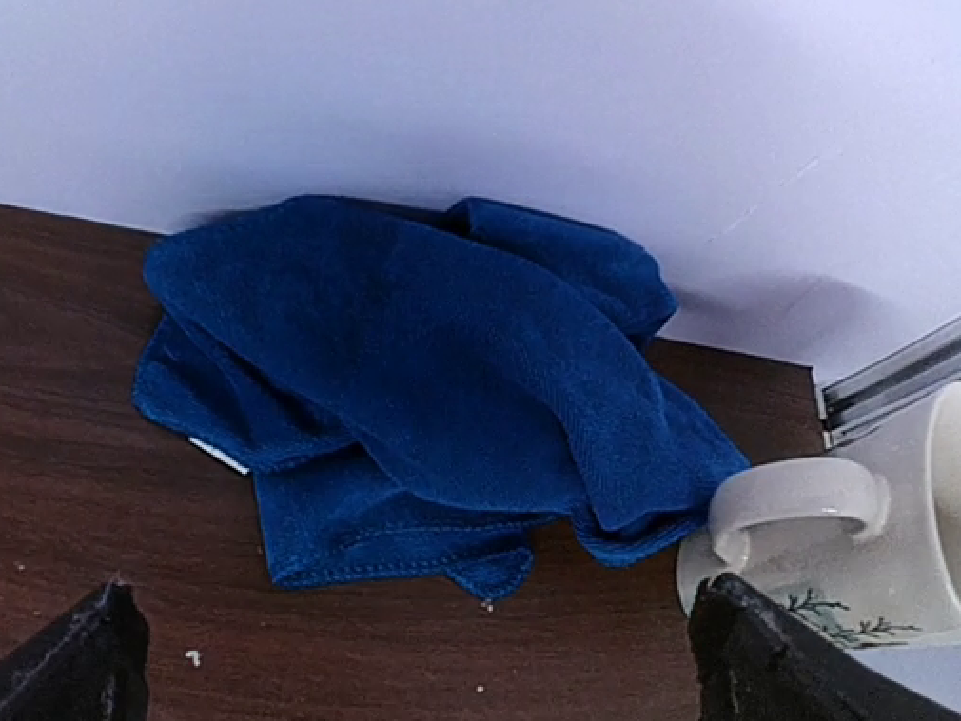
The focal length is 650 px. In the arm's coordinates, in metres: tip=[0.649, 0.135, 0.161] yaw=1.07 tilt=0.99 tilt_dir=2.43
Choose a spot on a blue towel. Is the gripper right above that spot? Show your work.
Blue towel: pixel (432, 389)
Where the gripper would land: (306, 630)
Offset right in the image ≈ 0.028 m
Offset up in the image ≈ 0.074 m
Image right, in the arm's axes = (cos(yaw), sin(yaw)) = (cos(1.07), sin(1.07)) = (0.480, 0.877)
Image up, in the arm's axes = (-sin(yaw), cos(yaw)) = (-0.877, 0.480)
Move = offset right * image right + offset up * image up = 0.028 * (0.480, 0.877) + 0.074 * (-0.877, 0.480) = (-0.051, 0.060) m
New position = tip + move = (0.649, 0.135) + (-0.051, 0.060) = (0.598, 0.195) m
Distance to move = sqrt((-0.051)^2 + 0.060^2) = 0.079 m
Lined up (within 0.02 m)? 0.079 >= 0.02, so no
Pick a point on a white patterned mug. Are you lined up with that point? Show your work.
White patterned mug: pixel (878, 537)
Where the gripper would land: (306, 630)
Offset right in the image ≈ 0.158 m
Offset up in the image ≈ 0.009 m
Image right, in the arm's axes = (cos(yaw), sin(yaw)) = (cos(1.07), sin(1.07)) = (0.480, 0.877)
Image up, in the arm's axes = (-sin(yaw), cos(yaw)) = (-0.877, 0.480)
Move = offset right * image right + offset up * image up = 0.158 * (0.480, 0.877) + 0.009 * (-0.877, 0.480) = (0.068, 0.143) m
New position = tip + move = (0.649, 0.135) + (0.068, 0.143) = (0.717, 0.278) m
Distance to move = sqrt(0.068^2 + 0.143^2) = 0.158 m
Lined up (within 0.02 m)? 0.158 >= 0.02, so no
